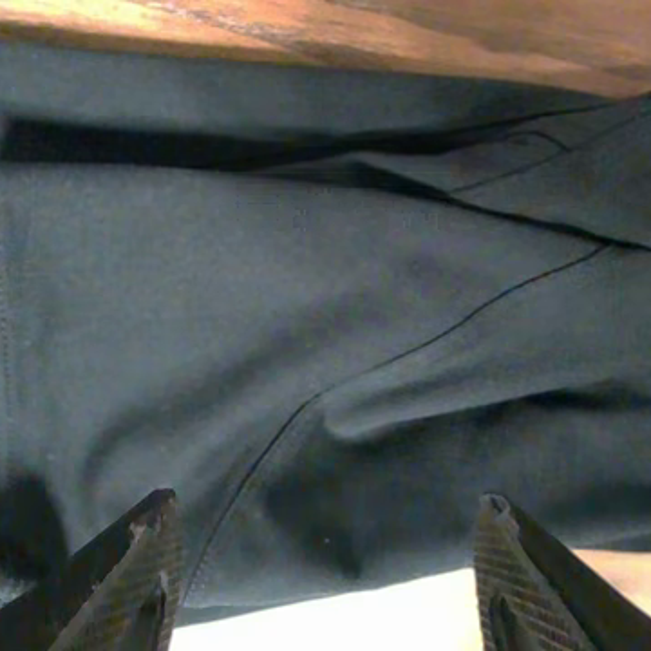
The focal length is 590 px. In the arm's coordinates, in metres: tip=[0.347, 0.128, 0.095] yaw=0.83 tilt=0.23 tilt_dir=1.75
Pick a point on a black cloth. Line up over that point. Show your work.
Black cloth: at (292, 292)
Going straight down, the gripper lands at: (292, 373)
Offset right in the picture ≈ 0.000 m
Offset up in the picture ≈ 0.024 m
Picture right, in the arm's axes = (cos(yaw), sin(yaw)) = (cos(0.83), sin(0.83)) = (0.675, 0.738)
Picture up, in the arm's axes = (-sin(yaw), cos(yaw)) = (-0.738, 0.675)
Move = offset right × picture right + offset up × picture up = 0.000 × (0.675, 0.738) + 0.024 × (-0.738, 0.675) = (-0.018, 0.016) m
New position = tip + move = (0.347, 0.128) + (-0.018, 0.016) = (0.329, 0.144) m
Length of the move = √((-0.018)² + 0.016²) = 0.024 m
Lined up before moving (within 0.02 m)? 0.024 ≥ 0.02, so no
